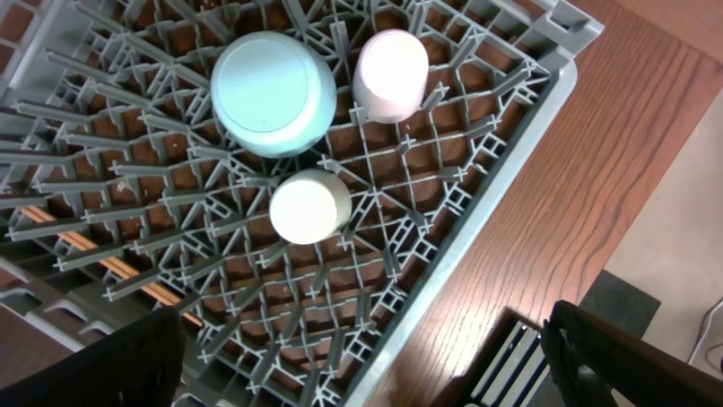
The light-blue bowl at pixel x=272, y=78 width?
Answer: It's about 4 in across.
